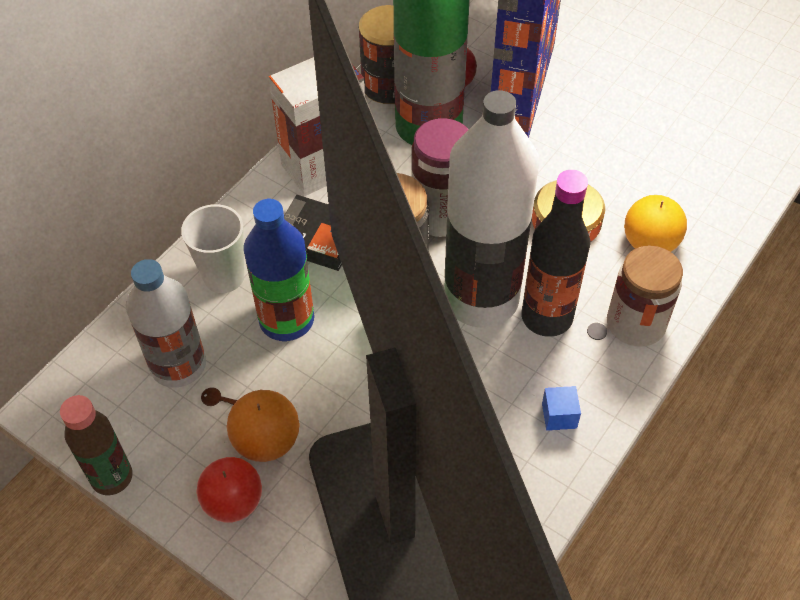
**Does the key at 214,397 appear deeper in the image than point 664,407? Write 1 for yes and 0 for no.**
0

**Identify the one closer to the camera: point 355,53 or the jar at 644,295.**
The jar at 644,295.

**dist the bottle at 489,215 to point 105,503?**
48.9 centimetres.

**What's the camera depth reading for the bottle at 489,215?**
104.9 centimetres.

**From where this photo was taken, how far away is point 454,364?**
66.0 centimetres.

**Determine whether point 105,503 is positioned at a distance of less than 67 centimetres from the camera. Write 1 for yes and 0 for no.**
0

**How far is the key at 214,397 from the jar at 644,295?**
47.3 centimetres.

**From where the camera sits, does point 378,536 lie nearer than point 389,68? Write 1 for yes and 0 for no.**
1

